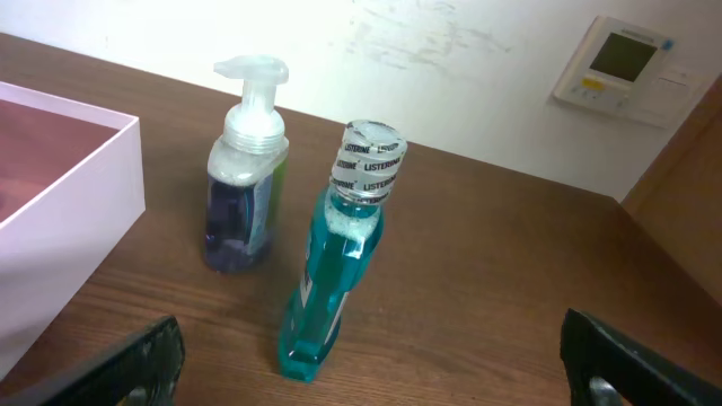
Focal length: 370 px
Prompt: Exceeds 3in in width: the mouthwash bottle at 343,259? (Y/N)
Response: N.

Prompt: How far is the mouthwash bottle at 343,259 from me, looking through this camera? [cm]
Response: 17.9cm, roughly.

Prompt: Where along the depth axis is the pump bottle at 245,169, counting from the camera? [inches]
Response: That's 9.9in.

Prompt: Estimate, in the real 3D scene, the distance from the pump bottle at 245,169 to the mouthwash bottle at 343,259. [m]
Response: Roughly 0.113m.

